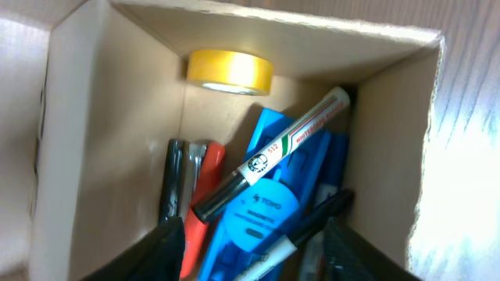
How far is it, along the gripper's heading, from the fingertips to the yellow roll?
about 3.3 inches
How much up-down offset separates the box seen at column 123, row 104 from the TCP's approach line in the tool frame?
1.3 inches up
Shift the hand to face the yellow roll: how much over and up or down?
0.5 inches left; 1.7 inches up
